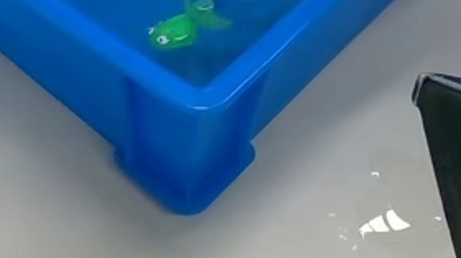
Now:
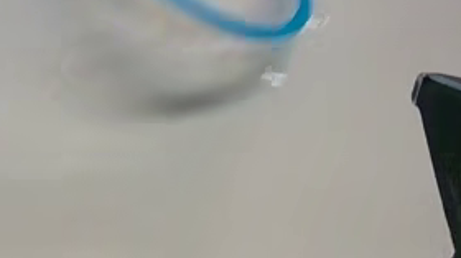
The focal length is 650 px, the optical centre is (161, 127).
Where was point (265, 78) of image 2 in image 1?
out of view
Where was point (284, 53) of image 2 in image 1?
out of view
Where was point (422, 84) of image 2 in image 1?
on the gripper
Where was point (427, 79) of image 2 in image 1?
on the gripper
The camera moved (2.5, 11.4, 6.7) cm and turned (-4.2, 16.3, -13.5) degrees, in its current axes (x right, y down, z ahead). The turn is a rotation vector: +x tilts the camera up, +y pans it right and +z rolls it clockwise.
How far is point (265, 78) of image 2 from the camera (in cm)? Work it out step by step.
In image 1: out of view, so can't triangulate
Depth ≈ 18.6 cm
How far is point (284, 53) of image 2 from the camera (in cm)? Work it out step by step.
In image 1: out of view, so can't triangulate
Depth ≈ 19.1 cm
